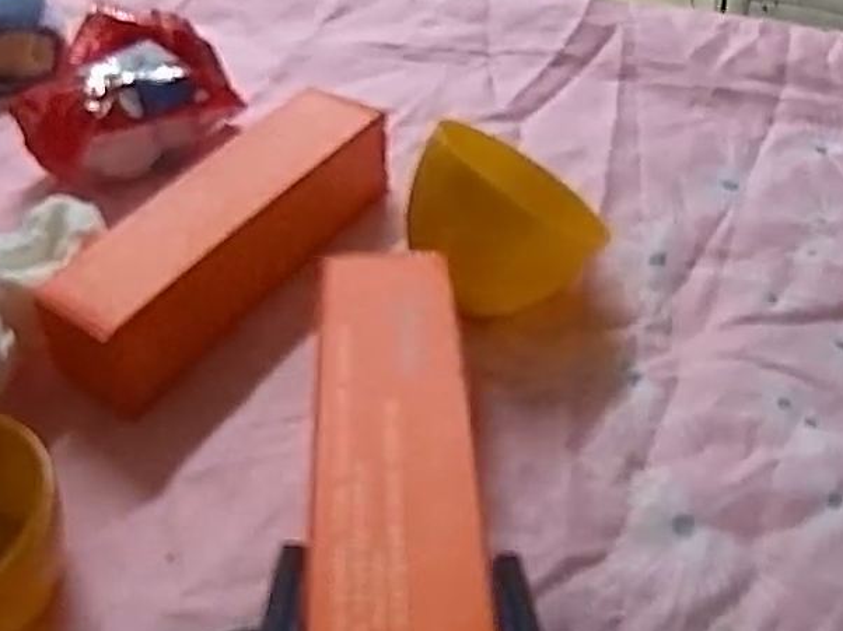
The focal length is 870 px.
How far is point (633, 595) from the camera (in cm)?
13.0
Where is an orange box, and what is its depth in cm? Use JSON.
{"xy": [136, 308], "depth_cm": 15.2}
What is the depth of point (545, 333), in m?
0.173
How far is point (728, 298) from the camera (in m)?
0.176
